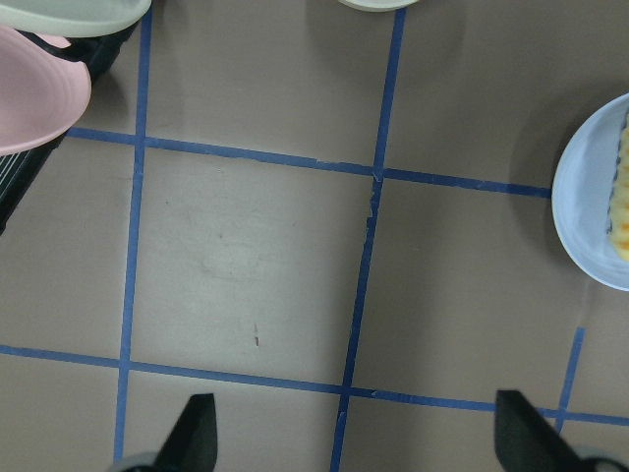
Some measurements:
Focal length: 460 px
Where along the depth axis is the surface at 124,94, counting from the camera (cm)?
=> 44.6 cm
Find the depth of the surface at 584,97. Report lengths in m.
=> 0.451 m
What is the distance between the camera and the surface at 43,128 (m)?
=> 0.371 m
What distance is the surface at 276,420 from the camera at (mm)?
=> 503 mm
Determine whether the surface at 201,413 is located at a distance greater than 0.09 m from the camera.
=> yes
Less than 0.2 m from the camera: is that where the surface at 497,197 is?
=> no
